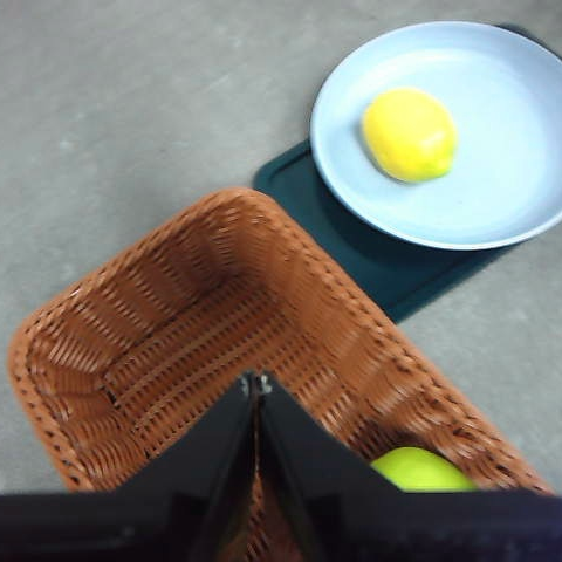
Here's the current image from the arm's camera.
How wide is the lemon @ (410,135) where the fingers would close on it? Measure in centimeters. Approximately 6.9 cm.
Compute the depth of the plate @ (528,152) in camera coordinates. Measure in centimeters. Roughly 40.9 cm from the viewpoint.
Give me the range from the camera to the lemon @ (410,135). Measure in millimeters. 377 mm from the camera.
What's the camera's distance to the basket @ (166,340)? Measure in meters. Close to 0.380 m.
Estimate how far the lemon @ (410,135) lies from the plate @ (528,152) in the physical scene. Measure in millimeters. They're about 105 mm apart.
